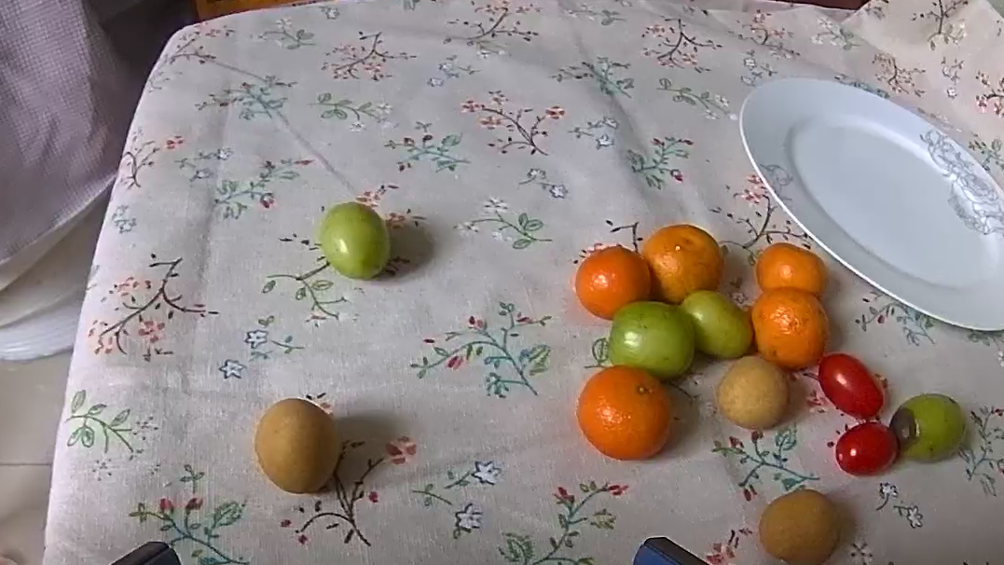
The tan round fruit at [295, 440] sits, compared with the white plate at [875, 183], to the left in the photo.
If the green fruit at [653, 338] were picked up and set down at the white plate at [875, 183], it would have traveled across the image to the right.
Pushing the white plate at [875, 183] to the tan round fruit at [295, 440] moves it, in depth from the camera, closer
